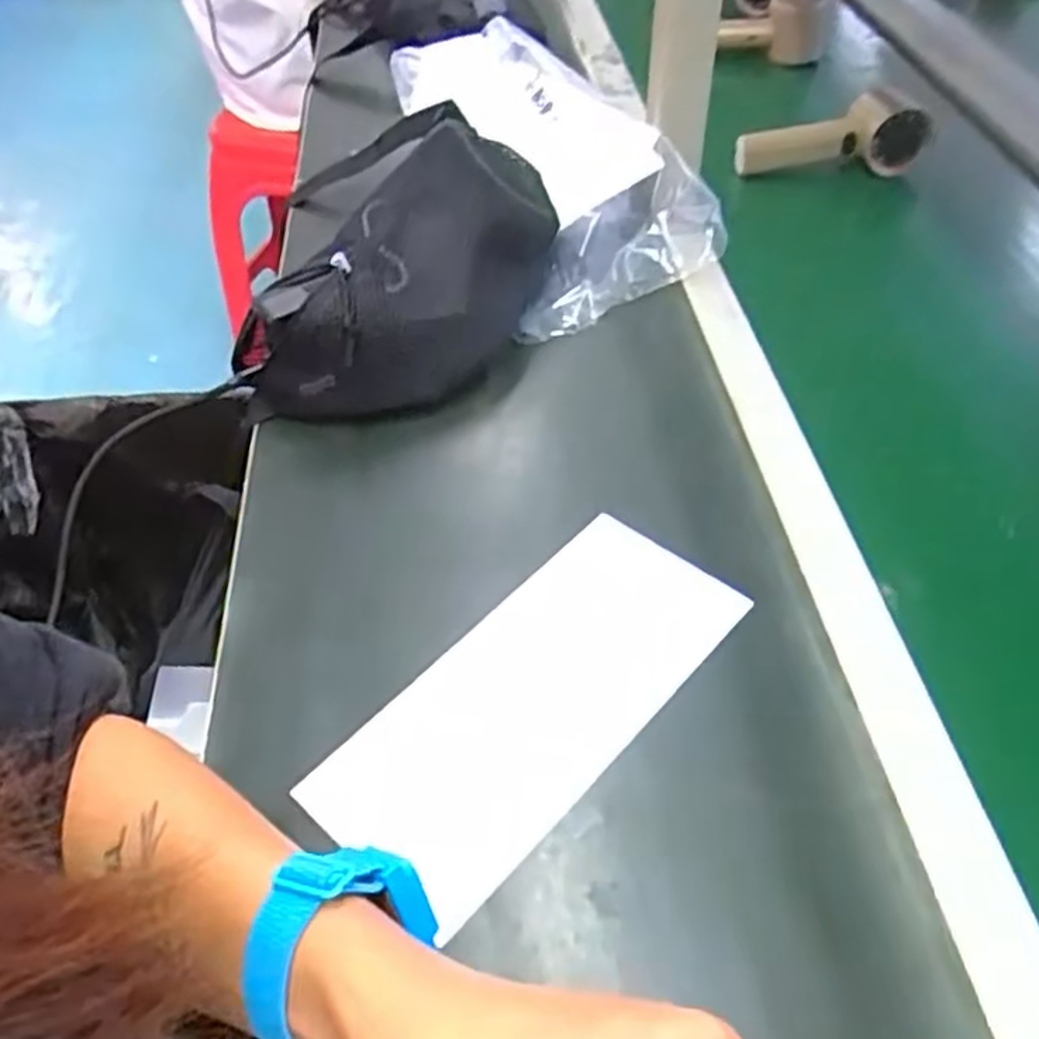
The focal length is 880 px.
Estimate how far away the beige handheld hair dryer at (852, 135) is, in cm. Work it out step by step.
Edge pixels: (739, 136), (930, 137)
Actual size ≈ 16.7 cm
Size in the image = √((930 − 739)² + (137 − 136)²) = 191 px
Depth = focal length × actual size ÷ size in the image = 880 × 16.7 ÷ 191 = 76.9 cm
